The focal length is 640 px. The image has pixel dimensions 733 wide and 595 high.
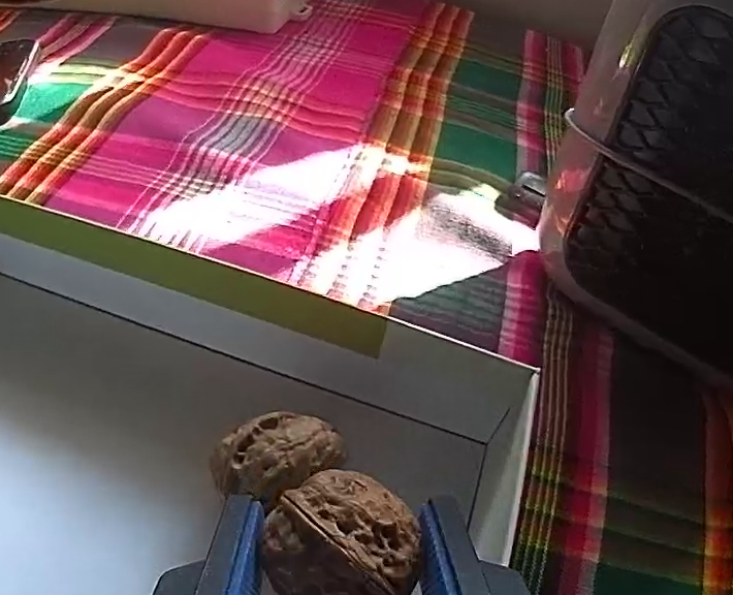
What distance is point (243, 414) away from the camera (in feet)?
0.529

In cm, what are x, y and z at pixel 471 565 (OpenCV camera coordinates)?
(1.7, 4.1, 9.1)

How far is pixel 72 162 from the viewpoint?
225 millimetres

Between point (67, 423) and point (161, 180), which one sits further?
point (161, 180)

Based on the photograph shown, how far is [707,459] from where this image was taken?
17.8cm

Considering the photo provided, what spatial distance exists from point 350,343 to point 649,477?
0.099 metres

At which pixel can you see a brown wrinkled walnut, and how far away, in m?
(344, 544), 0.101 m

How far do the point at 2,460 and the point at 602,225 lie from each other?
0.589 ft

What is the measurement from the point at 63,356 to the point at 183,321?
3.7 centimetres

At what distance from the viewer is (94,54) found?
290 mm

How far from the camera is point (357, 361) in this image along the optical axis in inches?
6.19

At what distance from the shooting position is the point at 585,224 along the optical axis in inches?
7.23

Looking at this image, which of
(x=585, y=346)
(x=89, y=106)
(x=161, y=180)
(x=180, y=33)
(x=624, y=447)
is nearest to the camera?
(x=624, y=447)

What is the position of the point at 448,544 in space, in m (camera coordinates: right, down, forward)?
(0.014, 0.040, 0.097)

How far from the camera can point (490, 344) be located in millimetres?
195

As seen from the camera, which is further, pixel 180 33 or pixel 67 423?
pixel 180 33

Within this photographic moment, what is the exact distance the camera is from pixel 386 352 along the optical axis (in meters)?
0.152

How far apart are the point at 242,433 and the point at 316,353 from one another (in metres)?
0.033
